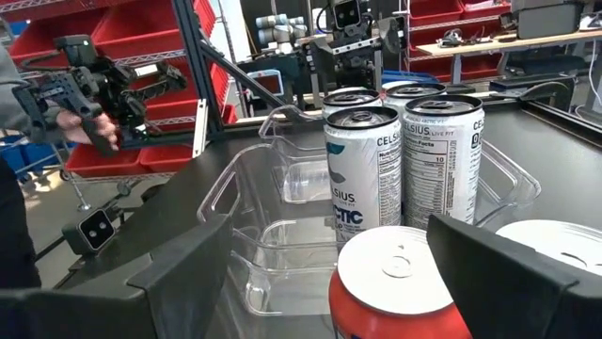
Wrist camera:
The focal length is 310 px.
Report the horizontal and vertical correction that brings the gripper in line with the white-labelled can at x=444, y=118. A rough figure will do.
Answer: Move 87 millimeters to the right and 17 millimeters up.
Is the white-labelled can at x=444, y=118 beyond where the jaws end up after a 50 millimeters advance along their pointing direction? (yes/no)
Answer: yes
